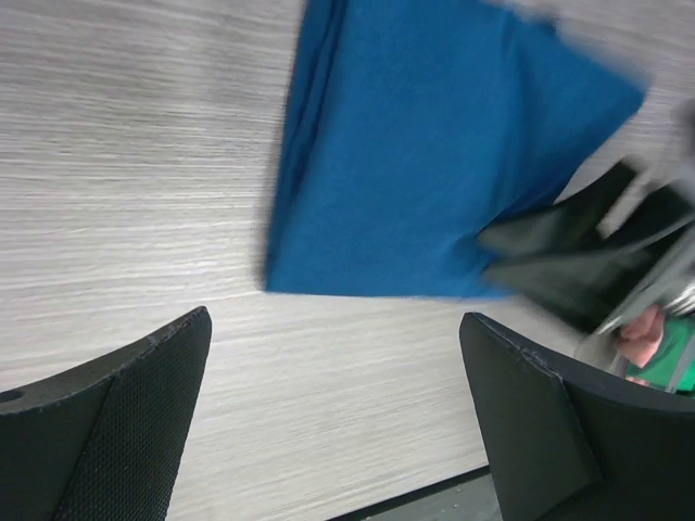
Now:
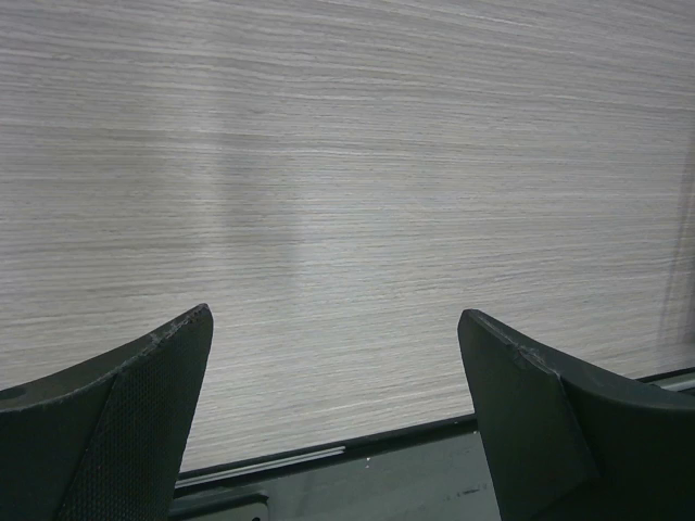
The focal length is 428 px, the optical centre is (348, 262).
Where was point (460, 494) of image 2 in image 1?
out of view
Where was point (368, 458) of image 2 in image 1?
out of view
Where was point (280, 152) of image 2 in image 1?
hidden
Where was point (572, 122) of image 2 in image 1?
hidden
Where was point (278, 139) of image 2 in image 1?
hidden
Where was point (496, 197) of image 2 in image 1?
[405, 347]
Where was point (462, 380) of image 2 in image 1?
[359, 485]
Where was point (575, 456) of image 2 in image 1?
on the gripper
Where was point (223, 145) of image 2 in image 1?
hidden
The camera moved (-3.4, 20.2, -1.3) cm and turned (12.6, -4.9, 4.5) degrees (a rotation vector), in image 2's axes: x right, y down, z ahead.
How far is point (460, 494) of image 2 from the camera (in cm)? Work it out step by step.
Match in image 1: out of view, so can't triangulate
Depth by eye ≈ 39.2 cm
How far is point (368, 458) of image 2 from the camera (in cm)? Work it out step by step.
Match in image 1: out of view, so can't triangulate
Depth by eye ≈ 35.0 cm
